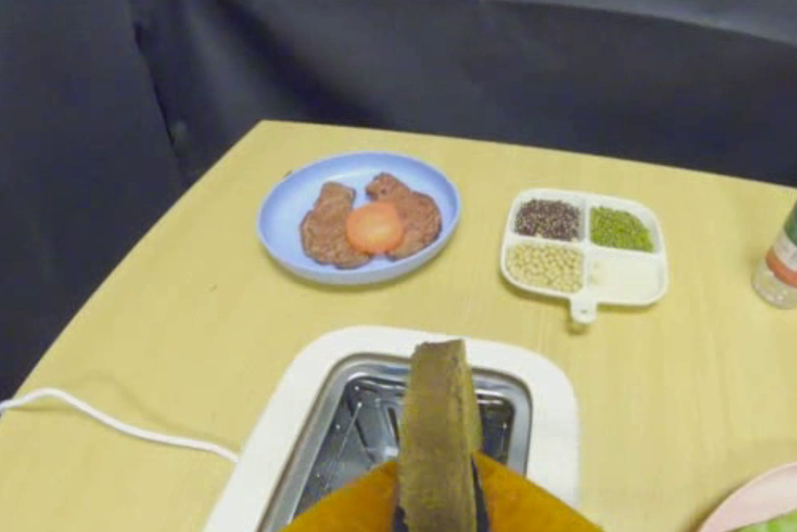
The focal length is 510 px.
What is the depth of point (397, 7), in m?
0.660
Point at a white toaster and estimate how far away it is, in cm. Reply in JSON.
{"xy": [543, 397], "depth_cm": 18.5}
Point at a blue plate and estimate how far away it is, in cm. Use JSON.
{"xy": [286, 205], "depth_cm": 52.1}
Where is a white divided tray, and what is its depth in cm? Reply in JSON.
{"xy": [623, 283], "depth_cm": 45.1}
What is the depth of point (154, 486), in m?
0.269
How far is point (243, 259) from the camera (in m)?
0.481
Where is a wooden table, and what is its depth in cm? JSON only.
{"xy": [146, 350], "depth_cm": 37.5}
